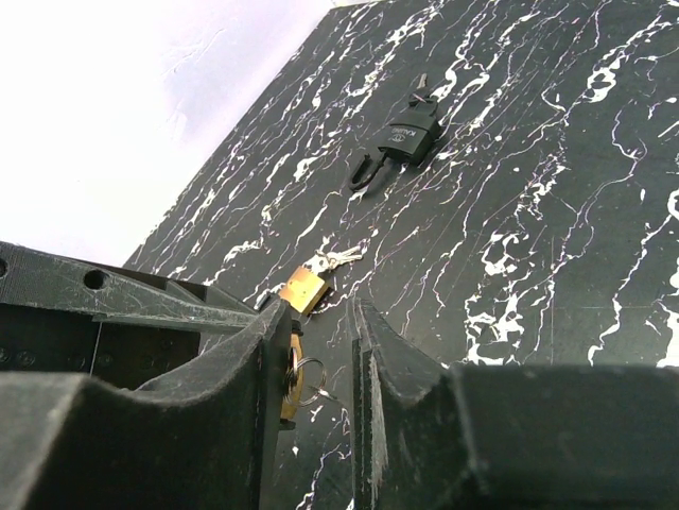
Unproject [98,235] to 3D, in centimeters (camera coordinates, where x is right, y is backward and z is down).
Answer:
(-40.3, -68.9, -3.9)

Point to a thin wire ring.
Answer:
(308,395)

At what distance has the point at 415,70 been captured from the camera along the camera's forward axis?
545 mm

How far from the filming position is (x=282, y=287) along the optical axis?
0.442 metres

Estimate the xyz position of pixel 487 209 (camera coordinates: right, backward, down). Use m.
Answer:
(0.132, -0.374, -0.044)

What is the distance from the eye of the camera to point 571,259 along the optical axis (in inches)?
12.24

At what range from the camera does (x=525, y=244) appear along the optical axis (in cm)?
33.7

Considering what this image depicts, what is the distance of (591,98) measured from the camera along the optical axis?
0.377 m

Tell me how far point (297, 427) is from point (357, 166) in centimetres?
29.5

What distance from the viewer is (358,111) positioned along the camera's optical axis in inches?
22.34

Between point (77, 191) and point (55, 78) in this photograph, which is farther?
point (77, 191)

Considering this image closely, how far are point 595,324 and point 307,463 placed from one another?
242 millimetres

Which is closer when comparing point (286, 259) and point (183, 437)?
point (183, 437)

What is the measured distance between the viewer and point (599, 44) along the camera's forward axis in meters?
0.404

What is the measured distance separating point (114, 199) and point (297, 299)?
1.470 ft

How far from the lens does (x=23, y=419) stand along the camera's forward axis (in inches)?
1.23

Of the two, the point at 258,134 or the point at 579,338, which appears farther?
the point at 258,134

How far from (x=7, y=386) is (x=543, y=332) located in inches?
12.45
